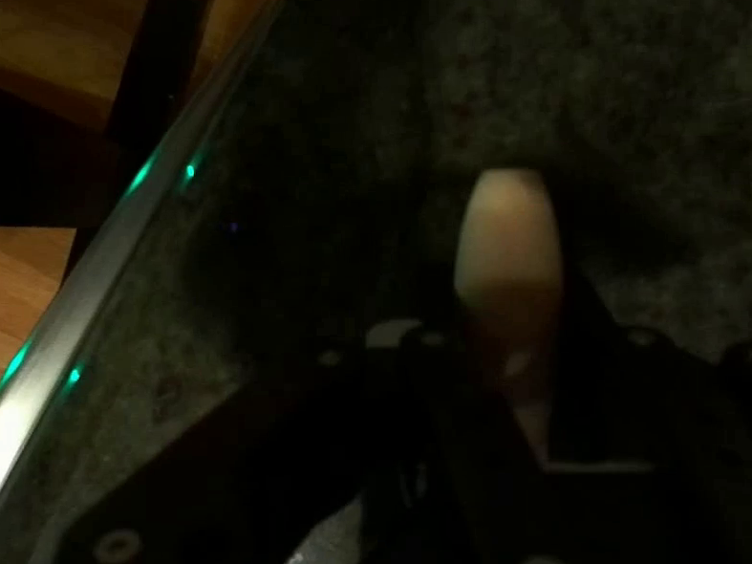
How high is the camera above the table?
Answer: 17.8cm
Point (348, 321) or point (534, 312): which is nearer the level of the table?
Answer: point (348, 321)
